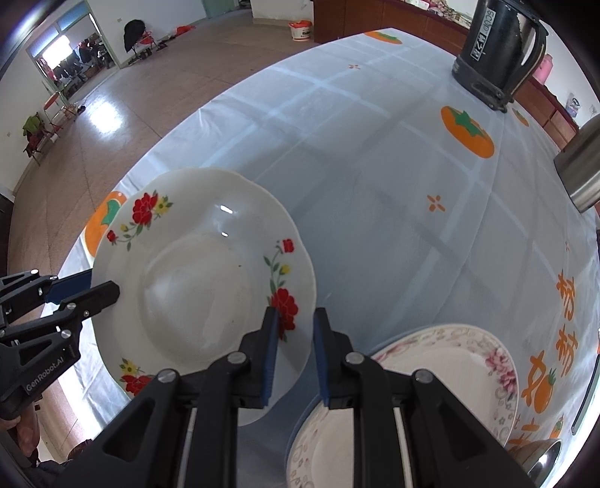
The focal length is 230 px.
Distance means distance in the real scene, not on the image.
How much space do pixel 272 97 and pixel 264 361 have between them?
0.27 m

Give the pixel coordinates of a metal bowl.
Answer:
[540,458]

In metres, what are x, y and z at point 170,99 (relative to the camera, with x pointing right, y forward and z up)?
(-1.172, 1.580, 1.502)

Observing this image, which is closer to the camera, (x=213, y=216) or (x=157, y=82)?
(x=213, y=216)

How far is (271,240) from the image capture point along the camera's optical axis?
13.7 cm

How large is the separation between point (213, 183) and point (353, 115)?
0.556 feet

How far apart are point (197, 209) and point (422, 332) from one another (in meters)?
0.17

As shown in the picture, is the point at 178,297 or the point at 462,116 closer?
the point at 178,297

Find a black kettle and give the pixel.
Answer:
[494,49]

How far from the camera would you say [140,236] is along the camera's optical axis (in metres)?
0.15

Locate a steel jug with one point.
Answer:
[581,165]

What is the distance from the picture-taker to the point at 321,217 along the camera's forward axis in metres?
0.17

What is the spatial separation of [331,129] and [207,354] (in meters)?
0.23

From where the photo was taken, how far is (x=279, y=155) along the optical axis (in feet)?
0.64

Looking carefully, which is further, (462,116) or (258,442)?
(462,116)

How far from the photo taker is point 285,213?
130mm

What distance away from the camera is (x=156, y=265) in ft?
0.52

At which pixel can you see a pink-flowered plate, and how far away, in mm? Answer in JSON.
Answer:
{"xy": [450, 368], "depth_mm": 124}

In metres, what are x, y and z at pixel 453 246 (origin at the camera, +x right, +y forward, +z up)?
(0.134, 0.160, 0.009)

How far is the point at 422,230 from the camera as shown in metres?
0.17

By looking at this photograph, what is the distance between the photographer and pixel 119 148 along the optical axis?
1454 millimetres
